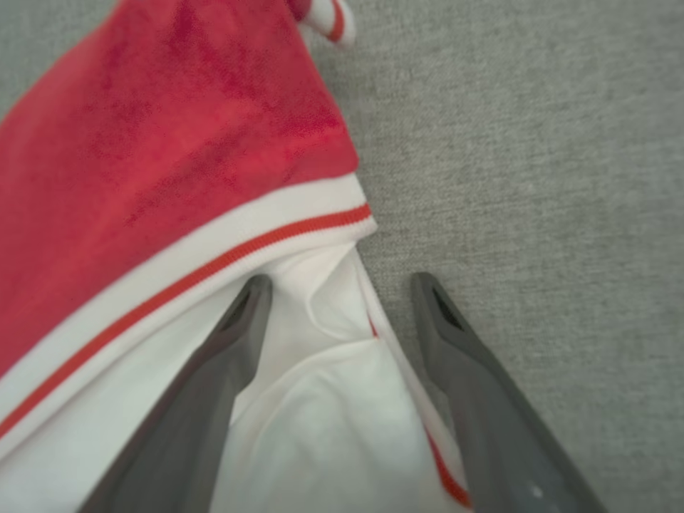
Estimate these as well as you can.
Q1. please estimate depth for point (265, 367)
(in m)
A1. Approximately 0.099 m.

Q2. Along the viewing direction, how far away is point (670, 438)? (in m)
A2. Approximately 0.084 m.

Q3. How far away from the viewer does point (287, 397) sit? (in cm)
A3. Approximately 9.5 cm.

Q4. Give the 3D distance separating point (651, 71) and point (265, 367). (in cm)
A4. Approximately 12.8 cm.

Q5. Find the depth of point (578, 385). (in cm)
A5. Approximately 8.8 cm.

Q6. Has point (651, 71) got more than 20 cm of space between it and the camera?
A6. No.

